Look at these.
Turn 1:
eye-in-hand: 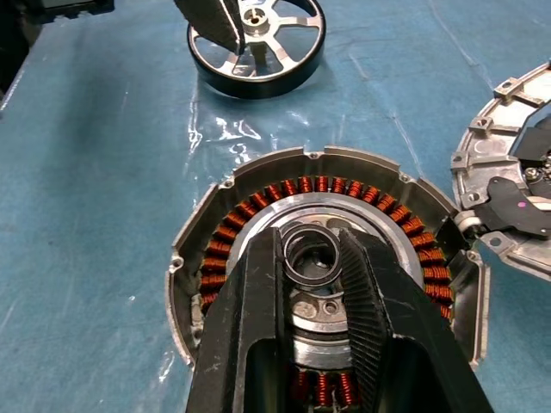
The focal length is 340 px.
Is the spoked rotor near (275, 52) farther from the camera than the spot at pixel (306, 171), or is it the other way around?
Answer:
The spoked rotor near (275, 52).
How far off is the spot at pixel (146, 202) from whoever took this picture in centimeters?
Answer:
Approximately 15.9 centimetres.
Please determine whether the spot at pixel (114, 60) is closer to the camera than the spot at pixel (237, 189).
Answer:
Nope.
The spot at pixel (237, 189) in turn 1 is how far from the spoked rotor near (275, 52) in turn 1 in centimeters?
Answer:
Approximately 11.0 centimetres.
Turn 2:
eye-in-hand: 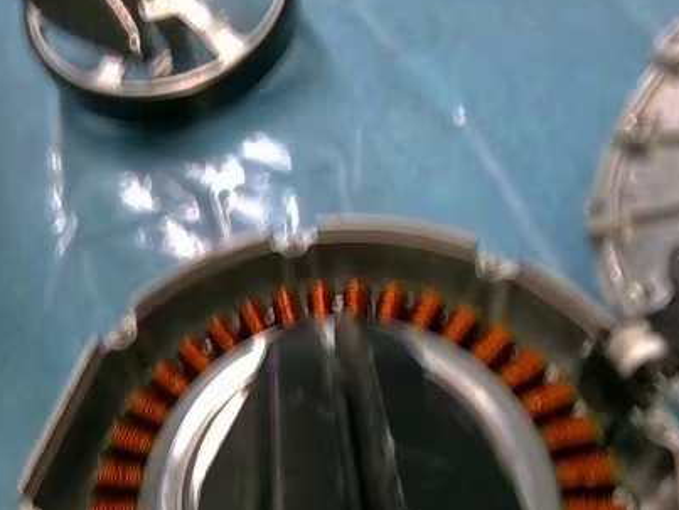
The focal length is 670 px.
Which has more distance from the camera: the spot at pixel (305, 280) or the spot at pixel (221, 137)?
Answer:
The spot at pixel (221, 137).
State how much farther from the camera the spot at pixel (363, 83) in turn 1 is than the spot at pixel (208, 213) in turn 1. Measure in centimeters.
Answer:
Approximately 8.9 centimetres.
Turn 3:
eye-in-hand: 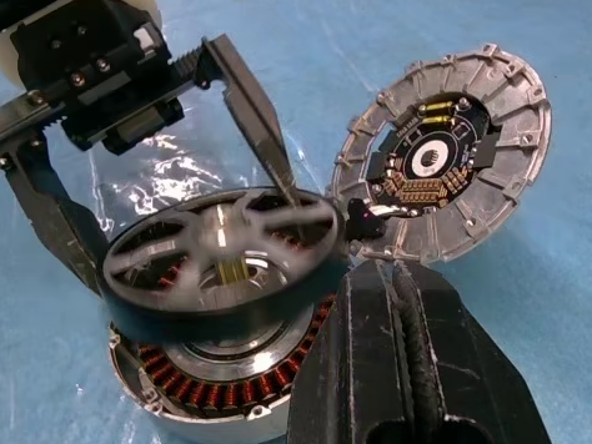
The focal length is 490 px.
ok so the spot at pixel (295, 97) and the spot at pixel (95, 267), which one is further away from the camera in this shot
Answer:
The spot at pixel (295, 97).
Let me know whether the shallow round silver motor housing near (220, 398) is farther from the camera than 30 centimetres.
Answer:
Nope.
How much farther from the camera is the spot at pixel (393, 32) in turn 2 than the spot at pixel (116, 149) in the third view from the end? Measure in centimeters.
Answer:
2.9 centimetres.
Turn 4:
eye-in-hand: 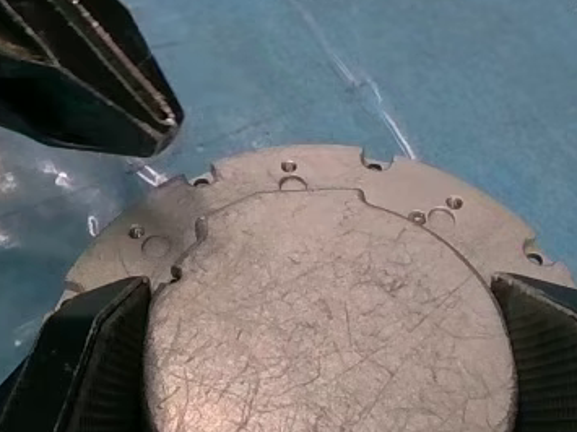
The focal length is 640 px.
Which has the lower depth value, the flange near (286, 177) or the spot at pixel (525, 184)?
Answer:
The flange near (286, 177).
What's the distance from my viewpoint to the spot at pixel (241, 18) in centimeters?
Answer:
Approximately 20.2 centimetres.
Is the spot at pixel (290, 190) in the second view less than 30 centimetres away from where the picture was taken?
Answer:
Yep.
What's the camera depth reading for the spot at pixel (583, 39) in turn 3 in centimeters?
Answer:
Approximately 33.5 centimetres.
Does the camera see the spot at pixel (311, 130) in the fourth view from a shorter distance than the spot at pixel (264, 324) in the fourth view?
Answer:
Nope.
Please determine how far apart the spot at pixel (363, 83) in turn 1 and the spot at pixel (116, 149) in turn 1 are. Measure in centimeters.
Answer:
Approximately 14.7 centimetres.
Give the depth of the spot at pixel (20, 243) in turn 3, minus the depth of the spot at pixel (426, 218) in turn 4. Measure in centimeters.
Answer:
14.6 centimetres.
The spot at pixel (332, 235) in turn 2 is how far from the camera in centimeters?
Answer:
Approximately 11.7 centimetres.
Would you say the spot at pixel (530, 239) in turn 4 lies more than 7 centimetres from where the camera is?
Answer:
Yep.
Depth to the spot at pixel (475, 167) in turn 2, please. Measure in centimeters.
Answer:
Approximately 17.1 centimetres.
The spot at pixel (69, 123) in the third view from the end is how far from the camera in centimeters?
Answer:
Approximately 19.8 centimetres.
